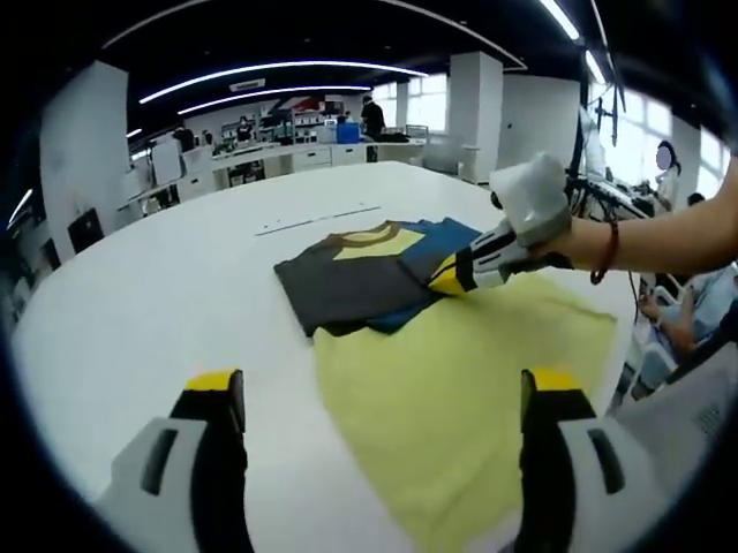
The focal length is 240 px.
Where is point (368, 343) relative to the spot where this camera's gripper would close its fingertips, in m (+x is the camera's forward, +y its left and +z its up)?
(0.109, 0.009, -0.021)

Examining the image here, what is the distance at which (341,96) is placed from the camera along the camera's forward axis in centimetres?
566.7

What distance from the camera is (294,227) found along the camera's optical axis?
1.545 feet

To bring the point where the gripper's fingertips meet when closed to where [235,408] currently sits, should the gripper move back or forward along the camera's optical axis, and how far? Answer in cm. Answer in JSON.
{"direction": "back", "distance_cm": 5.1}

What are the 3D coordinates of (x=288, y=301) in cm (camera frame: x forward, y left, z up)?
(28.9, 11.4, -3.7)

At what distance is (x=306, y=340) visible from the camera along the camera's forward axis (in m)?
0.239

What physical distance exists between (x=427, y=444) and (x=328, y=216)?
18.69 inches

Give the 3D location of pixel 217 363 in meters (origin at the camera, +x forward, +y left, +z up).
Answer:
(0.201, 0.172, -0.097)

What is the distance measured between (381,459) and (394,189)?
68.5 centimetres

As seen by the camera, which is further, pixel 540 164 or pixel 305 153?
pixel 305 153

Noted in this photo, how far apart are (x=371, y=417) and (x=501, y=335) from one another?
164 mm

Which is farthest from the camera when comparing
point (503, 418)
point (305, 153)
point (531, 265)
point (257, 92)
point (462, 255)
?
point (257, 92)

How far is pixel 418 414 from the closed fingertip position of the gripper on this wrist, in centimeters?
8.8

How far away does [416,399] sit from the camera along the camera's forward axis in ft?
0.602

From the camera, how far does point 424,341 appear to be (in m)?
0.237

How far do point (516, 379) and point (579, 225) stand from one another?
16.9 cm

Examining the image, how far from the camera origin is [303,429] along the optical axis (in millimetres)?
159

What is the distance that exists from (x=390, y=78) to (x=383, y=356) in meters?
7.584

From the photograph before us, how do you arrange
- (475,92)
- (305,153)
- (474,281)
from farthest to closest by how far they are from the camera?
(475,92) > (305,153) > (474,281)

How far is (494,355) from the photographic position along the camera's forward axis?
0.717 feet

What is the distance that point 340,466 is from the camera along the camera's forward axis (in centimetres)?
13.5

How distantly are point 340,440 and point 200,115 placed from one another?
7.507 meters

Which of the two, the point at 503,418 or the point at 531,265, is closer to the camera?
the point at 503,418

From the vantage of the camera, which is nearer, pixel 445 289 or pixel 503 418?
pixel 503 418

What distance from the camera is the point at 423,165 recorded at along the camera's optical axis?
8.917ft

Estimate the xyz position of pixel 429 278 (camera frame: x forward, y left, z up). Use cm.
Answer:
(31.1, -6.4, -0.9)

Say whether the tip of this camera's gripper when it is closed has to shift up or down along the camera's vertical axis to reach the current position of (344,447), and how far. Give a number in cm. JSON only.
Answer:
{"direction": "down", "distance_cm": 8.4}
